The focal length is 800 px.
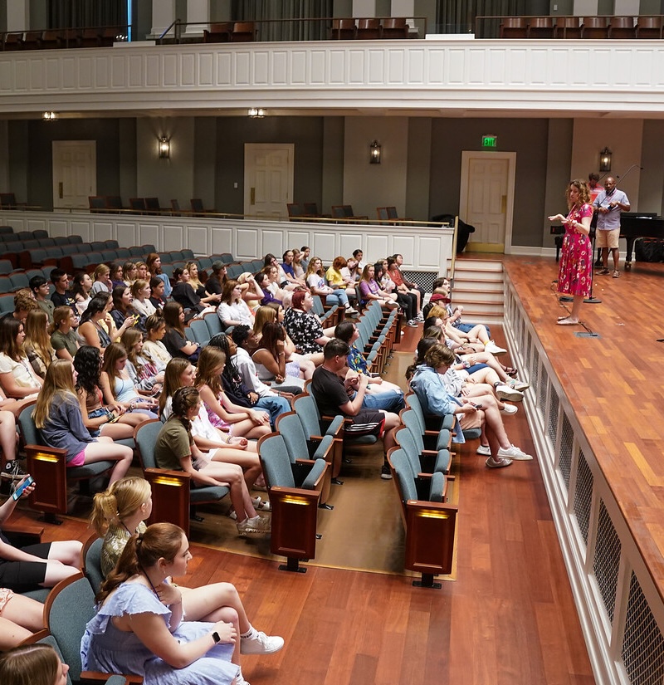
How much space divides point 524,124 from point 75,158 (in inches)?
424

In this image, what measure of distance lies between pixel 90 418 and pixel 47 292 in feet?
9.26

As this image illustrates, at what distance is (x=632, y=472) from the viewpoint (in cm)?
387

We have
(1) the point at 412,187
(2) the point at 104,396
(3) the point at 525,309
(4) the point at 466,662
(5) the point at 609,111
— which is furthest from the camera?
(1) the point at 412,187

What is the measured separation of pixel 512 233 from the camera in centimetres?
1720

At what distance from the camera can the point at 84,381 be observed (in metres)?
5.01

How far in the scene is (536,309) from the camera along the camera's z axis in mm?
8844

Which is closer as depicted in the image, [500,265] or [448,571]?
[448,571]

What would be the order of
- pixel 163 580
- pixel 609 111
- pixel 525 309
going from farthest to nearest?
pixel 609 111, pixel 525 309, pixel 163 580

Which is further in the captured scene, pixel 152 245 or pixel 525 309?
pixel 152 245

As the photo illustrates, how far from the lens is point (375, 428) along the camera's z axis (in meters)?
5.66

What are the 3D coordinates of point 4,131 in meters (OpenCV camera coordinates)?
(-8.25, -5.31, 20.03)

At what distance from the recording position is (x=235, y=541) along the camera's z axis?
4617 mm

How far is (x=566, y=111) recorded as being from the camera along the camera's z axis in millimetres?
13836

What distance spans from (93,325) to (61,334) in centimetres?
45

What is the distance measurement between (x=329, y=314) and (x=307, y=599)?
607 cm

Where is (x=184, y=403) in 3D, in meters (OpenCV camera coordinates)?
(-0.79, 0.33, 4.29)

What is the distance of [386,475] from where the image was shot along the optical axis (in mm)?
5695

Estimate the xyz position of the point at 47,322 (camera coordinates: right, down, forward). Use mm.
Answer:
(-2140, -150, 5984)

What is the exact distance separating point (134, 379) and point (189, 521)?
5.81 ft

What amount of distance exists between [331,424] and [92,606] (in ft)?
8.39

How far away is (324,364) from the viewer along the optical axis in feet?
18.5

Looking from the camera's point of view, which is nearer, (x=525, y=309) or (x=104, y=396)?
(x=104, y=396)
